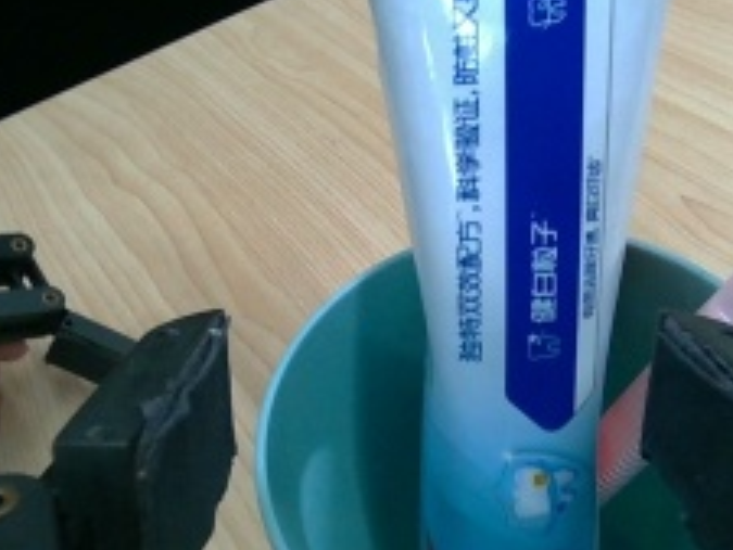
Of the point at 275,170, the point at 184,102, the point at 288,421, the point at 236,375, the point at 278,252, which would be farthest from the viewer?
the point at 184,102

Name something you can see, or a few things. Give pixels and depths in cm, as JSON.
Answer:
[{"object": "cup", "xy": [333, 401], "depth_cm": 14.0}, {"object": "tube", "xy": [522, 235], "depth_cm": 10.3}]

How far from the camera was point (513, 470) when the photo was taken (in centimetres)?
11.0

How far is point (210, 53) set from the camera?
0.446 metres

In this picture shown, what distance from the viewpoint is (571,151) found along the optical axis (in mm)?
100

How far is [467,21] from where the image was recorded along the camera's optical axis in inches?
3.92

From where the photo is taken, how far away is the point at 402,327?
15.0 centimetres

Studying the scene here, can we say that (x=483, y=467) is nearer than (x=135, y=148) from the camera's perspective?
Yes

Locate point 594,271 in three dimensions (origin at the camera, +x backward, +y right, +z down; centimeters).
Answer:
(-10.4, 3.4, 0.0)

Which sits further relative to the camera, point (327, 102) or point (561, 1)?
point (327, 102)

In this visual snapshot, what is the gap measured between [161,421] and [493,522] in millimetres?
63

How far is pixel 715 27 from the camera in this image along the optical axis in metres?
0.361

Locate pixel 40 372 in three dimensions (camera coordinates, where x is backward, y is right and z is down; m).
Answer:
(-0.277, -0.127, 0.038)

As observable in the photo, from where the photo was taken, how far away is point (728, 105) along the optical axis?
1.032 feet

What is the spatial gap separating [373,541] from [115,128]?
319 millimetres

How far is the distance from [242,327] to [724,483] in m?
0.217

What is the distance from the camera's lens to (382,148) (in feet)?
1.116
